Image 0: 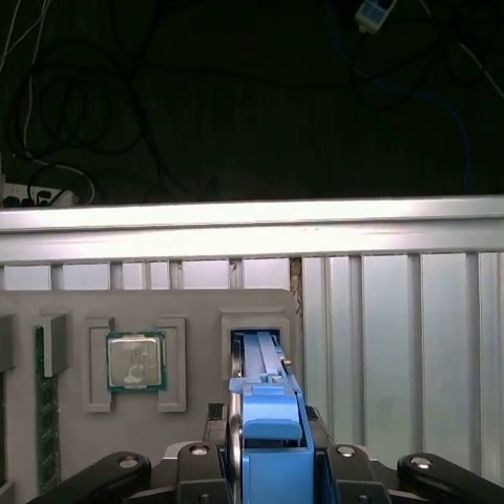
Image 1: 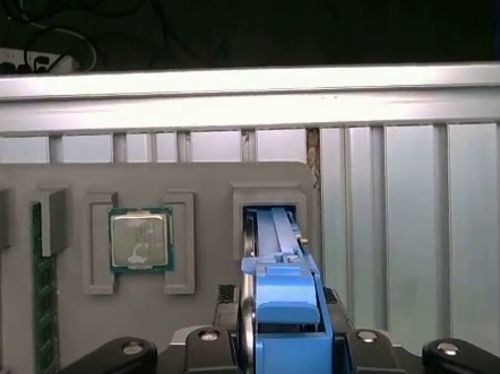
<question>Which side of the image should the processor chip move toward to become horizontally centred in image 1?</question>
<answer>right</answer>
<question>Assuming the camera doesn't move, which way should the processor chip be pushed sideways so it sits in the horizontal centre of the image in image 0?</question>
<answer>right</answer>
